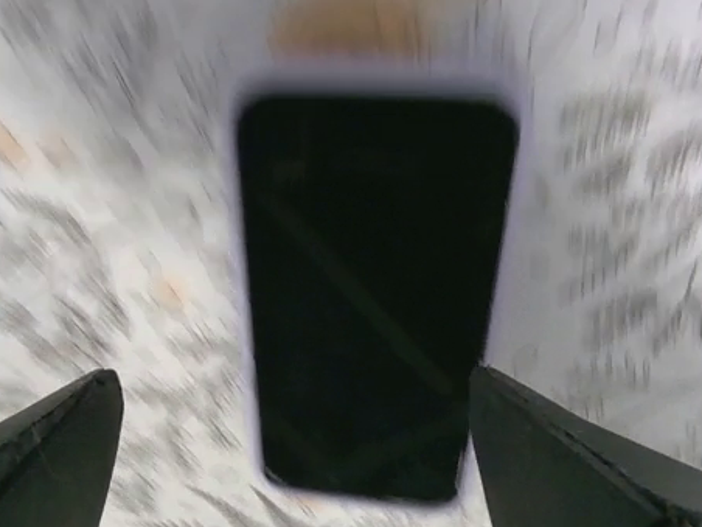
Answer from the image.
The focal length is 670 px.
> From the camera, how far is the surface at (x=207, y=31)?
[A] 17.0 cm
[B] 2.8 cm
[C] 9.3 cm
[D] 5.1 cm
[A] 17.0 cm
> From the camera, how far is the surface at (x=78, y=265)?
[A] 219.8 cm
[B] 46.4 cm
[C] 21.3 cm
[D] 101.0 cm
[C] 21.3 cm
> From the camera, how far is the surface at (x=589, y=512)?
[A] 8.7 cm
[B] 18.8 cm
[A] 8.7 cm
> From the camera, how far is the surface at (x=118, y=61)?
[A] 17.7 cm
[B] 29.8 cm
[A] 17.7 cm
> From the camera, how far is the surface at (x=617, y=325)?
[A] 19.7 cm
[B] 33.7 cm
[A] 19.7 cm
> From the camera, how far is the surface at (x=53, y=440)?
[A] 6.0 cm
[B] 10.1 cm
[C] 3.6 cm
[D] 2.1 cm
[B] 10.1 cm
